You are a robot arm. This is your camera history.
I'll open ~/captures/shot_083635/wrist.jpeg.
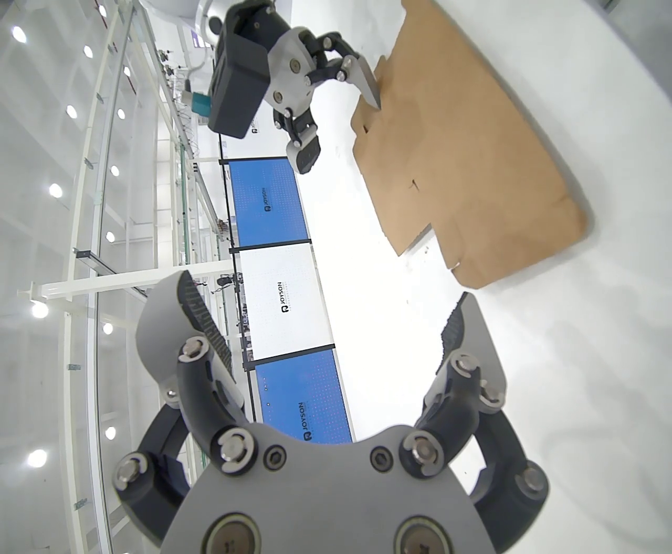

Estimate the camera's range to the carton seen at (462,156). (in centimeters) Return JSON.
{"value_cm": 16.3}

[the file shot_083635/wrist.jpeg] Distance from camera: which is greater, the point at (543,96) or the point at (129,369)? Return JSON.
{"value": "point at (129,369)"}

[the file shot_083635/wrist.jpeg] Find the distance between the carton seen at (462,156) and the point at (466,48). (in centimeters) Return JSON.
{"value_cm": 6.3}

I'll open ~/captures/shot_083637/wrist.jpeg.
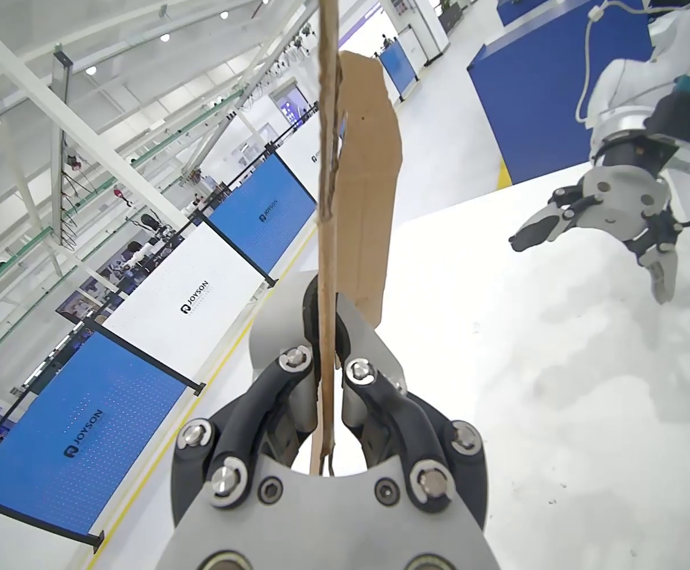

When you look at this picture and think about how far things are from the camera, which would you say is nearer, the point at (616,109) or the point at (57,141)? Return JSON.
{"value": "point at (616,109)"}

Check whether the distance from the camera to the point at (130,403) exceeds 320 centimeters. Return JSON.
{"value": false}

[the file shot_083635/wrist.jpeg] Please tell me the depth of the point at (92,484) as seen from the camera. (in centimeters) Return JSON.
{"value_cm": 292.6}

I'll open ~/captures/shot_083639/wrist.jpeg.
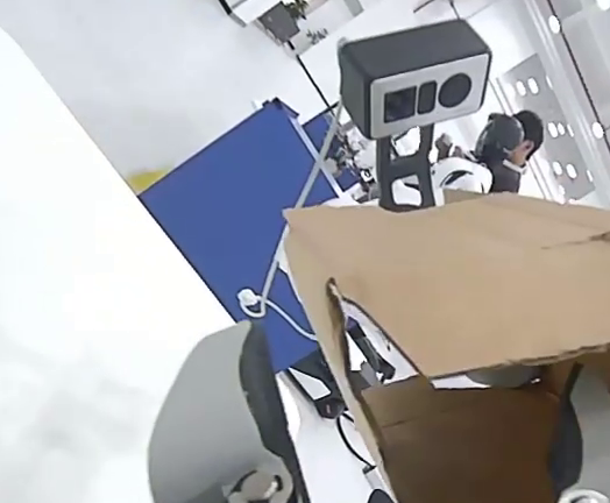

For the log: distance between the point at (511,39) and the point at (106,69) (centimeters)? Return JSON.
{"value_cm": 639.0}

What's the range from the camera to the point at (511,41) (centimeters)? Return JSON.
{"value_cm": 794.5}

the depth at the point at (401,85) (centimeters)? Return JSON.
{"value_cm": 26.4}

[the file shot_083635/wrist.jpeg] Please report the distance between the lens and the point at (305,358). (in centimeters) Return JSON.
{"value_cm": 294.9}

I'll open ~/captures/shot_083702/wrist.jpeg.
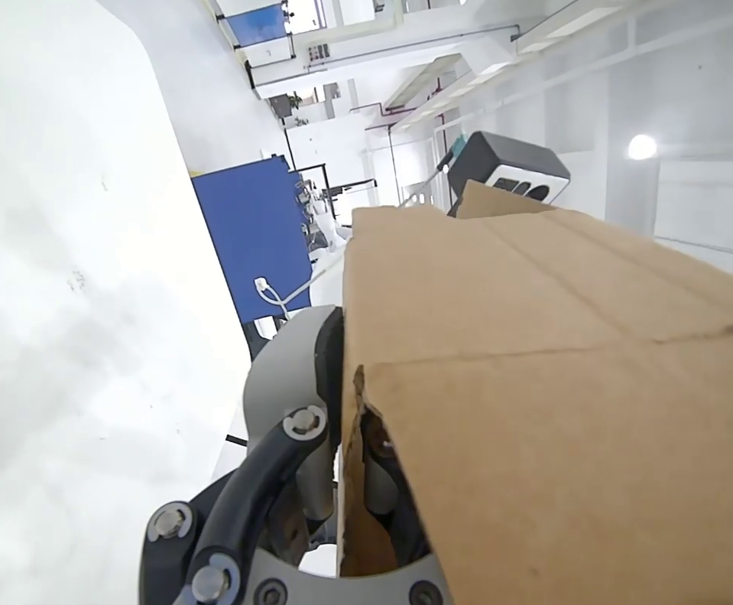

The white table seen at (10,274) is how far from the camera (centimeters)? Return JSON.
{"value_cm": 23.2}

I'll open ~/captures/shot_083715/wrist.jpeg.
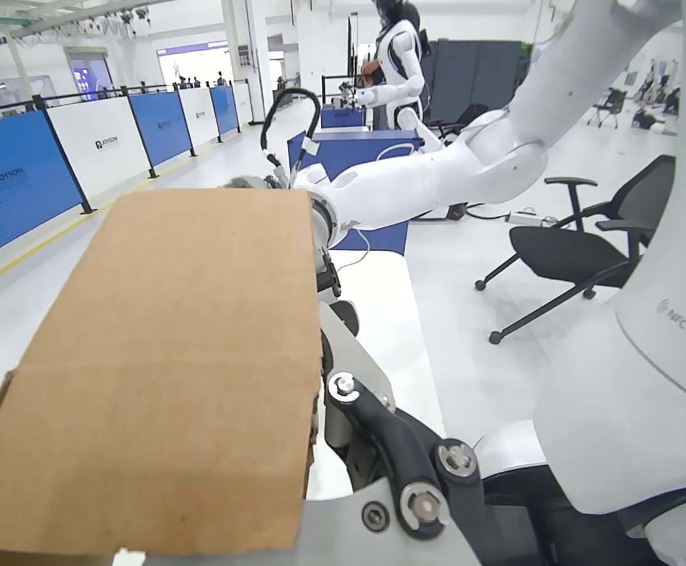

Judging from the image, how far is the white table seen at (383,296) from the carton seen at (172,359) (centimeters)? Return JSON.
{"value_cm": 58.6}

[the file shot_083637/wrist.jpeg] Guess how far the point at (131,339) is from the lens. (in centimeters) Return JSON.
{"value_cm": 225.7}

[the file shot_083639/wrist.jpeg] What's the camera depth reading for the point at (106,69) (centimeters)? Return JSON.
{"value_cm": 320.2}

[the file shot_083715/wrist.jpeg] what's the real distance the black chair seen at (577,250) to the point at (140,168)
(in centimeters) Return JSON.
{"value_cm": 468.0}

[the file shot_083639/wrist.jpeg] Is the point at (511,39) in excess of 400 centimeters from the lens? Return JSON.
{"value": true}

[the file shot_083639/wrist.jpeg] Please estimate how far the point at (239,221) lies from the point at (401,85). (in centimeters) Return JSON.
{"value_cm": 141.2}

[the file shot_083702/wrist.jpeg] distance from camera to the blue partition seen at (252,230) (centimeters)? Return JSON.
{"value_cm": 151.7}

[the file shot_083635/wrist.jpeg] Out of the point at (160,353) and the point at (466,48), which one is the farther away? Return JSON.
{"value": "point at (466,48)"}

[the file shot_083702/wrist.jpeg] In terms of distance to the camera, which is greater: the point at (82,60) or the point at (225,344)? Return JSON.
{"value": "point at (225,344)"}

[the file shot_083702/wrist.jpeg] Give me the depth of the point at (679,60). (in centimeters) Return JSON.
{"value_cm": 470.2}

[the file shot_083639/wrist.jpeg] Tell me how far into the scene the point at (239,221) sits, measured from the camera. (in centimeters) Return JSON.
{"value_cm": 165.9}

